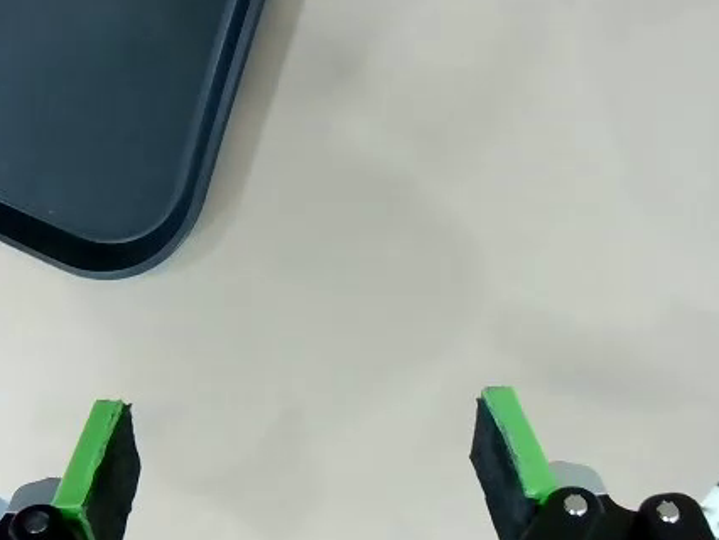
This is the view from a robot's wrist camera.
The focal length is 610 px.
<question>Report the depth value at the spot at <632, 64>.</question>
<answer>0.218 meters.</answer>
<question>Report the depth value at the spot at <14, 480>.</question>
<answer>0.339 meters.</answer>
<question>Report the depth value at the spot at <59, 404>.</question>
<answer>0.309 meters.</answer>
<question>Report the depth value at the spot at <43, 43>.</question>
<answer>0.238 meters.</answer>
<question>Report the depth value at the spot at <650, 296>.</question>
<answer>0.250 meters.</answer>
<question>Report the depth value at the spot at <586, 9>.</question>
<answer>0.213 meters.</answer>
